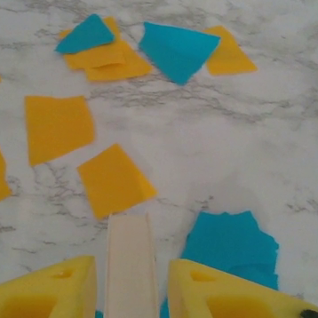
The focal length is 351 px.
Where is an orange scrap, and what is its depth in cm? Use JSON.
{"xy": [114, 179], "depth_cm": 27.5}
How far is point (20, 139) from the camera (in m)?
0.28
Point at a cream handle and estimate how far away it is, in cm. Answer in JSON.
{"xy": [130, 271], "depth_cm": 9.0}
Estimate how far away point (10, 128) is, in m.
0.29
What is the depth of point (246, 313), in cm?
7.1
